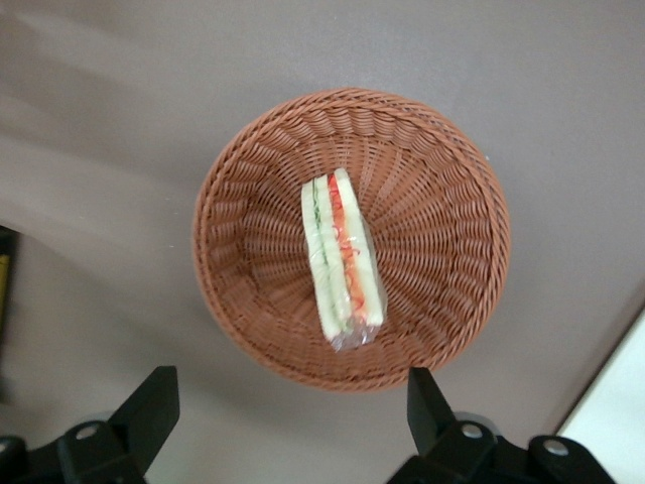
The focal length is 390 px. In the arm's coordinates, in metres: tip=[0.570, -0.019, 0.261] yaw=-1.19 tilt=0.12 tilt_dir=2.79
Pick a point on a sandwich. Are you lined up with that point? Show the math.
Sandwich: at (343, 257)
Where the gripper would land: (325, 259)
Error right in the image ≈ 0.015 m
Error up in the image ≈ 0.002 m
Image right, in the arm's axes = (cos(yaw), sin(yaw)) = (cos(-1.19), sin(-1.19)) = (0.372, -0.928)
Image up, in the arm's axes = (-sin(yaw), cos(yaw)) = (0.928, 0.372)
Move = error right × image right + error up × image up = 0.015 × (0.372, -0.928) + 0.002 × (0.928, 0.372) = (0.007, -0.013) m
Goal = tip + move = (0.570, -0.019) + (0.007, -0.013) = (0.577, -0.032) m
Length of the move = √(0.007² + (-0.013)²) = 0.015 m
Lined up (within 0.02 m)? 0.015 < 0.02, so yes
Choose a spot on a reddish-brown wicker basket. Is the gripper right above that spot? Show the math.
Reddish-brown wicker basket: at (443, 203)
Where the gripper would land: (325, 259)
Error right in the image ≈ 0.111 m
Error up in the image ≈ 0.035 m
Image right, in the arm's axes = (cos(yaw), sin(yaw)) = (cos(-1.19), sin(-1.19)) = (0.372, -0.928)
Image up, in the arm's axes = (-sin(yaw), cos(yaw)) = (0.928, 0.372)
Move = error right × image right + error up × image up = 0.111 × (0.372, -0.928) + 0.035 × (0.928, 0.372) = (0.074, -0.090) m
Goal = tip + move = (0.570, -0.019) + (0.074, -0.090) = (0.644, -0.109) m
Length of the move = √(0.074² + (-0.090)²) = 0.117 m
Lined up (within 0.02 m)? 0.117 ≥ 0.02, so no
